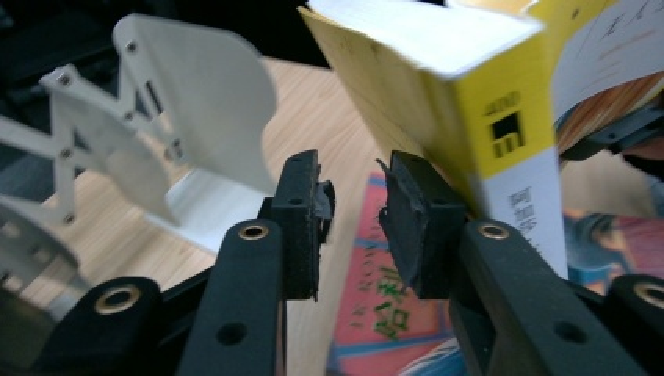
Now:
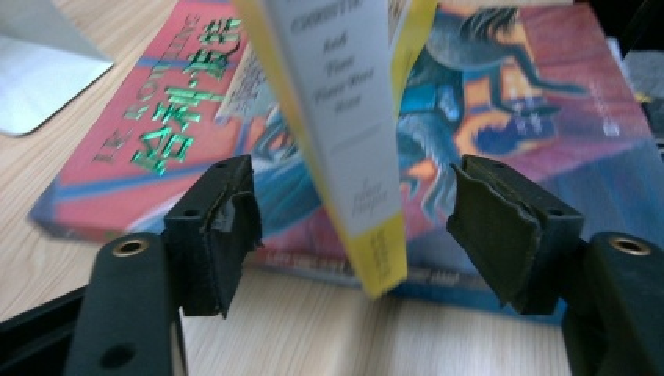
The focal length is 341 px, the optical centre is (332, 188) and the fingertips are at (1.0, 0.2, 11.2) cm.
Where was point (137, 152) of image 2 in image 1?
[376, 321]
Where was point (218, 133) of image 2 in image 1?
[424, 311]
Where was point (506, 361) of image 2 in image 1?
out of view
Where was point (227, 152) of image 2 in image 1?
[434, 328]
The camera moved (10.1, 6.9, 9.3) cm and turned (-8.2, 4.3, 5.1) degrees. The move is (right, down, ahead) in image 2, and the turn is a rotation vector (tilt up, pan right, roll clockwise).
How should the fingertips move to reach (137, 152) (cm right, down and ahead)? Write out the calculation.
In image 1: (376, 321)
Lens distortion: small
Corrected for the turn = (376, 321) rotated by (8.2, -4.3, -5.1) degrees = (358, 264)
Parallax in x = 358 - 137 = 221 px
Pixels from centre = 358 - 332 = 26 px
Depth = (focal length × move right - pixels from centre × move ahead) / parallax = (341 × 10.1 - 26 × 9.3) / 221 = (3444.1 - 241.8) / 221 = 3202.3 / 221 = 14.5 cm
Right of the camera = (x - centre x) × depth / focal length = (137 - 332) × 14.5 / 341 = -8.3 cm
Down from the camera = (y - centre y) × depth / focal length = (152 - 188) × 14.5 / 341 = -1.5 cm
Offset = (right, down, depth) - fingertips = (-8.3, -1.5, 14.5) - (1.0, 0.2, 11.2) = (-9.3, -1.7, 3.3) cm
Between the fingers? no
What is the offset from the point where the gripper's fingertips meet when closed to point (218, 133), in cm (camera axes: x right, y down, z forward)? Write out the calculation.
In image 1: (424, 311)
Lens distortion: small
Corrected for the turn = (424, 311) rotated by (8.2, -4.3, -5.1) degrees = (402, 250)
Parallax in x = 402 - 218 = 184 px
Pixels from centre = 402 - 332 = 70 px
Depth = (focal length × move right - pixels from centre × move ahead) / parallax = (341 × 10.1 - 70 × 9.3) / 184 = (3444.1 - 651) / 184 = 2793.1 / 184 = 15.2 cm
Right of the camera = (x - centre x) × depth / focal length = (218 - 332) × 15.2 / 341 = -5.1 cm
Down from the camera = (y - centre y) × depth / focal length = (133 - 188) × 15.2 / 341 = -2.5 cm
Offset = (right, down, depth) - fingertips = (-5.1, -2.5, 15.2) - (1.0, 0.2, 11.2) = (-6.1, -2.7, 4.0) cm
Between the fingers? no
